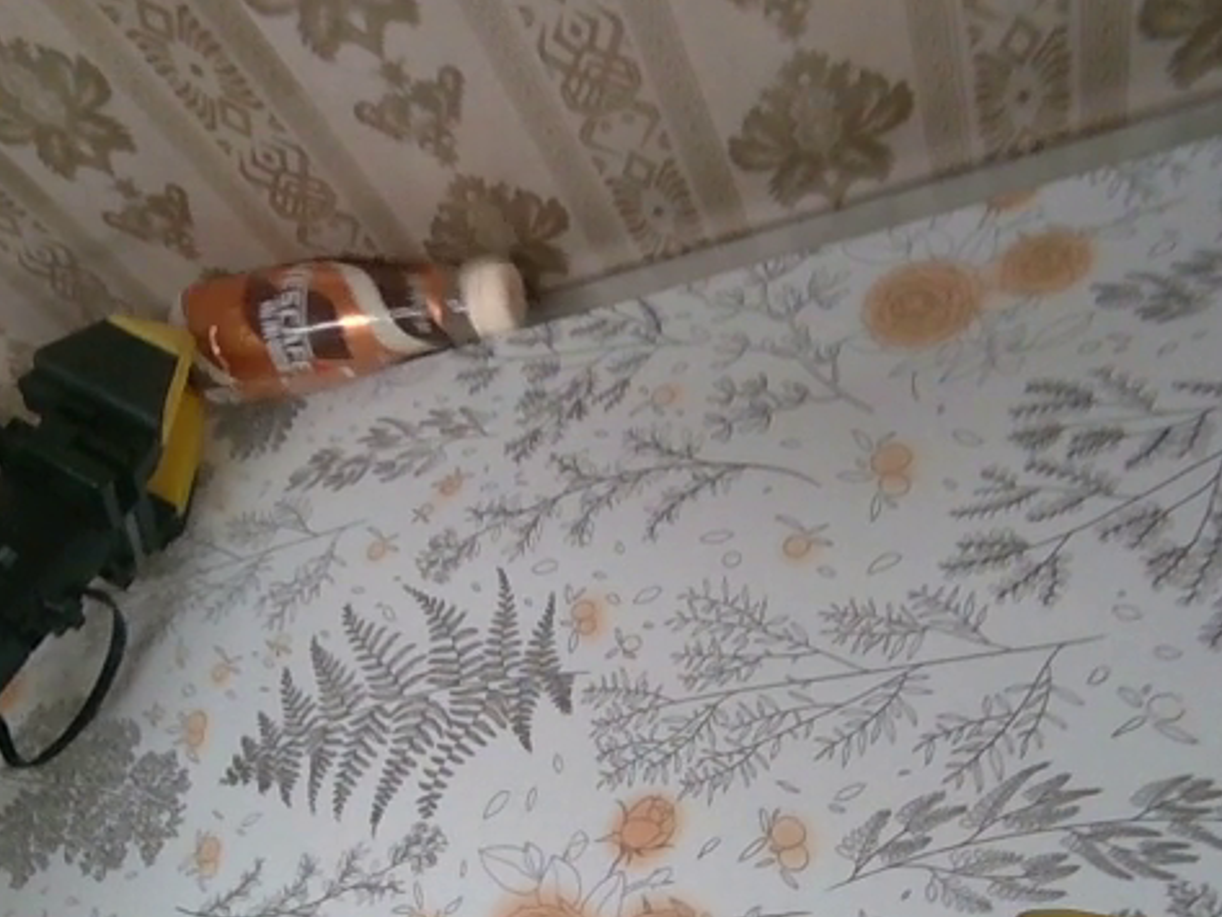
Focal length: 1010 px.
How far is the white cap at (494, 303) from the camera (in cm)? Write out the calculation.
Physical size ≈ 3.3 cm
Edge pixels: (486, 260), (500, 331)
Apparent size = √((500 − 486)² + (331 − 260)²) = 72 px
Distance from the camera = focal length × physical size ÷ apparent size = 1010 × 3.3 ÷ 72 = 46.3 cm
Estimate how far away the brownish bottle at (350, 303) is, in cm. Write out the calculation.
Physical size ≈ 5.3 cm
Edge pixels: (342, 260), (363, 374)
Apparent size = √((363 − 342)² + (374 − 260)²) = 116 px
Distance from the camera = focal length × physical size ÷ apparent size = 1010 × 5.3 ÷ 116 = 46.1 cm
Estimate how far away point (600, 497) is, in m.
0.391
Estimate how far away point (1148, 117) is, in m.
0.359
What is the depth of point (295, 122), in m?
0.409
